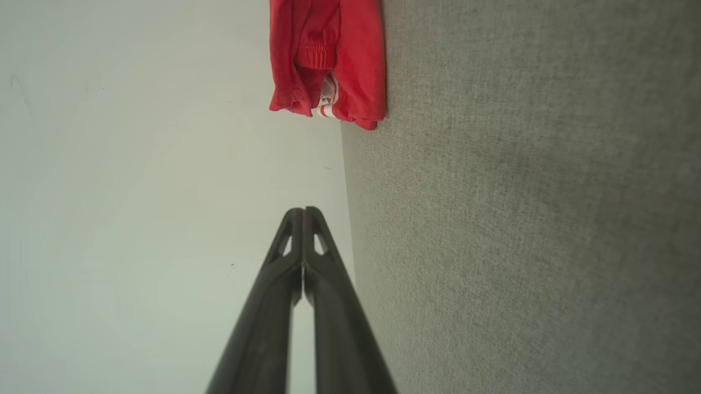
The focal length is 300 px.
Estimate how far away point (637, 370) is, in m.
0.083
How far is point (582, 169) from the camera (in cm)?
8.9
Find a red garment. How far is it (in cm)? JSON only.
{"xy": [326, 24], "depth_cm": 20.4}
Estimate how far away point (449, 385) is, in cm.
18.7
